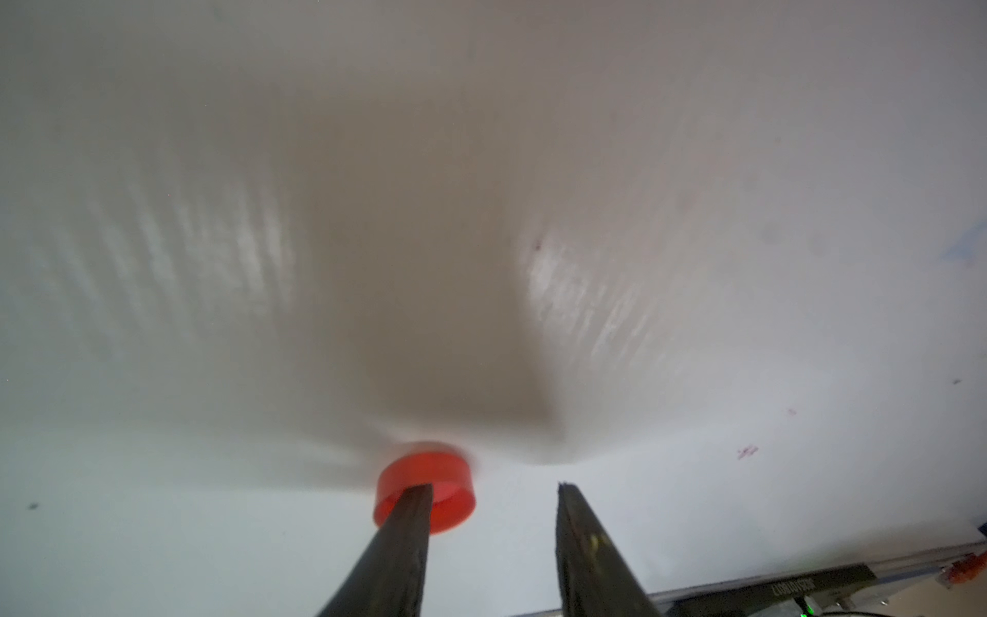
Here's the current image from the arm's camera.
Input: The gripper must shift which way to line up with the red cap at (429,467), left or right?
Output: left
